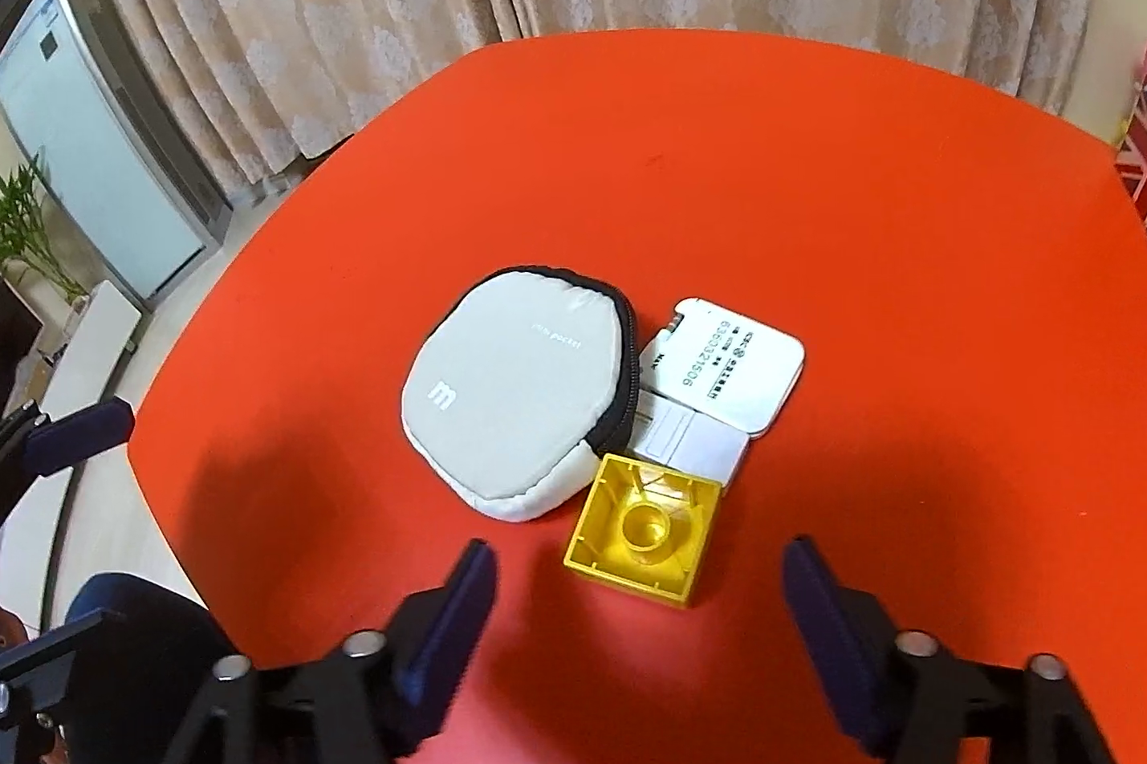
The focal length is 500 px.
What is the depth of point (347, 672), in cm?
6.3
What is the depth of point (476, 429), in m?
0.14
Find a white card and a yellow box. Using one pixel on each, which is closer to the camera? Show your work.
White card: at (719, 363), depth ≈ 15.4 cm
Yellow box: at (644, 526), depth ≈ 12.2 cm
Depths: 12.2 < 15.4
Closer to the camera: yellow box
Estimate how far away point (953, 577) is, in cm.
11.7
